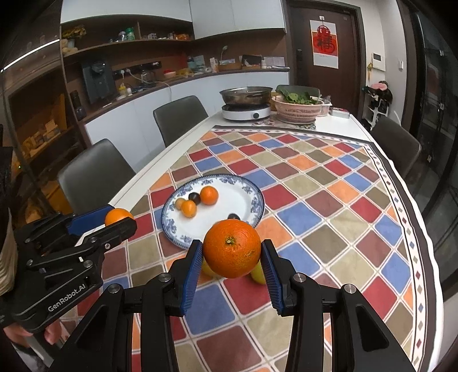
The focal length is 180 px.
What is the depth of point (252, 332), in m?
0.186
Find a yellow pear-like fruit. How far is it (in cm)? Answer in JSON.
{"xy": [256, 274], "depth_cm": 22.4}
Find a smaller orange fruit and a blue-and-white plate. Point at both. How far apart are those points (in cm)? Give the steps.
Smaller orange fruit: at (209, 194), depth ~ 36.3 cm
Blue-and-white plate: at (240, 197), depth ~ 38.7 cm
Difference across the image ~ 6.7 cm
Depth difference = 38.7 - 36.3 = 2.4 cm
Total distance = sqrt(difference across the image**2 + depth difference**2) = sqrt(6.7**2 + 2.4**2) = 7.1 cm
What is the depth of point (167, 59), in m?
1.476
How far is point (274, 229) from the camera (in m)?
0.315
